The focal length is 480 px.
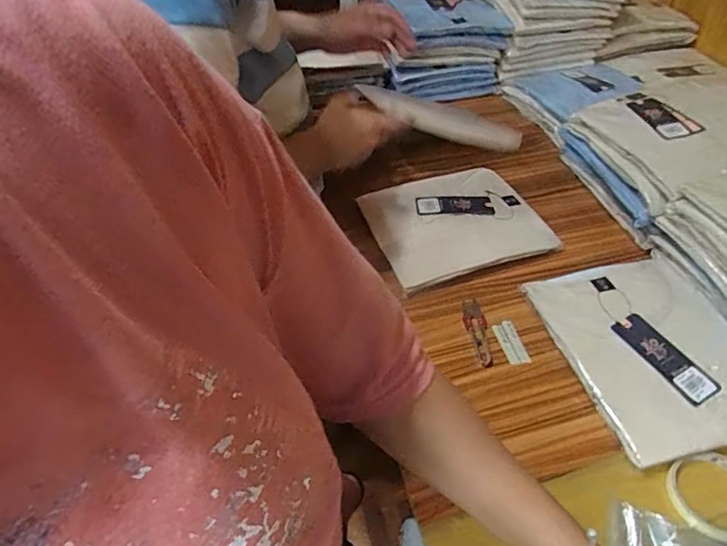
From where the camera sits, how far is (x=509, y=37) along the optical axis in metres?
0.988

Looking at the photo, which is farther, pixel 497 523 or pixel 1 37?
pixel 497 523

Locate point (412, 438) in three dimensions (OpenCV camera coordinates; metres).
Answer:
(0.037, 0.121, 0.352)

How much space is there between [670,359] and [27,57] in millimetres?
619

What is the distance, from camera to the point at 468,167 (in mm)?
876

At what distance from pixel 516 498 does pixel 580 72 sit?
0.961m

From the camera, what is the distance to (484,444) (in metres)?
0.349

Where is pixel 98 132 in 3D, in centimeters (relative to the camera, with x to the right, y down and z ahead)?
(-8.8, -4.7, 16.5)

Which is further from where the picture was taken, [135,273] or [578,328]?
[578,328]

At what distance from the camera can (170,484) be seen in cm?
18.7

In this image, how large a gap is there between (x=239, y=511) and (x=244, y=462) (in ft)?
0.068

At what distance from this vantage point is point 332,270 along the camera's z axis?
0.973ft

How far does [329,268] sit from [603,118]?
65.7 cm

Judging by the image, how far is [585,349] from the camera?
563mm

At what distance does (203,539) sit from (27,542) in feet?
0.197

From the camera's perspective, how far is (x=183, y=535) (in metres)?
0.194

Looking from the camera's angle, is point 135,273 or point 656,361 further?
point 656,361

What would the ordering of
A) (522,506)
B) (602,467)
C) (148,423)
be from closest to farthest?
(148,423) → (522,506) → (602,467)

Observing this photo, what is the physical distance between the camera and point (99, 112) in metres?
0.165

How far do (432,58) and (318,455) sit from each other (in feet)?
3.014

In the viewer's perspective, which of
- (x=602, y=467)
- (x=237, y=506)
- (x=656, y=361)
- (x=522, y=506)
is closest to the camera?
(x=237, y=506)

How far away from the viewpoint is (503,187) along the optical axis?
79.7cm

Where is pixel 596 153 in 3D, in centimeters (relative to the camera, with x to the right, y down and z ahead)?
(37.2, -19.0, 75.4)
